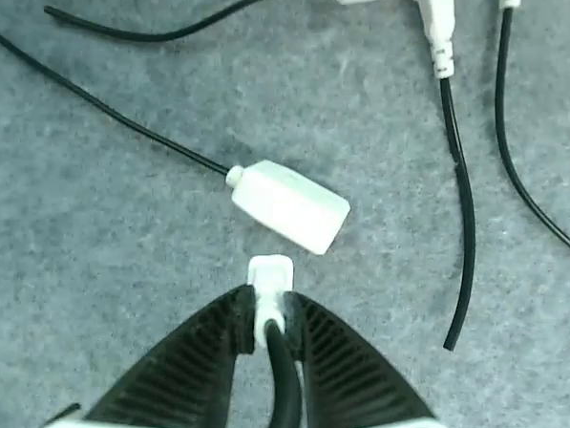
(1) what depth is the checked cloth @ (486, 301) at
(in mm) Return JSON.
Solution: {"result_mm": null}
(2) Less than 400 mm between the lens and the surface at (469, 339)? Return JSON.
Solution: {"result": true}
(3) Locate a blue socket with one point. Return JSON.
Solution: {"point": null}
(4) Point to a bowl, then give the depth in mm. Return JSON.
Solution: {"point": null, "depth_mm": null}
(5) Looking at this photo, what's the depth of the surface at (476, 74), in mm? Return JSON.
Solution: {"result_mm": 191}
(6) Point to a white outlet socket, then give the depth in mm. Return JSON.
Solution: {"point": [290, 206], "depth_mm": 183}
